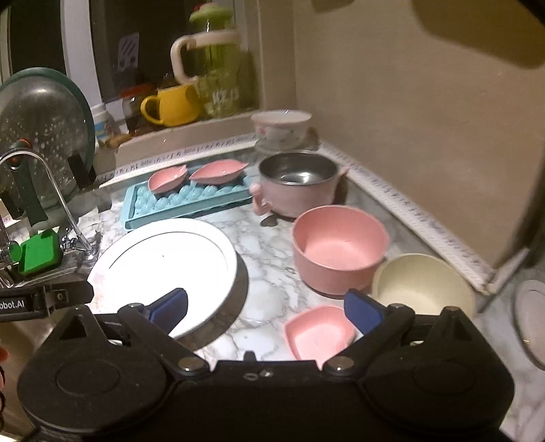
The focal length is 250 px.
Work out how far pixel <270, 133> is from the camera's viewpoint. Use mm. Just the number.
417
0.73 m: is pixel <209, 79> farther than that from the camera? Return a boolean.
false
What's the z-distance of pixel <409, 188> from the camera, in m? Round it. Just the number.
0.29
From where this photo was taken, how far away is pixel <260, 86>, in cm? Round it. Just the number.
47
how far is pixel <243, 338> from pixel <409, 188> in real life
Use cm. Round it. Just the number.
27
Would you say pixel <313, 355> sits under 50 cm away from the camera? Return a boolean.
true
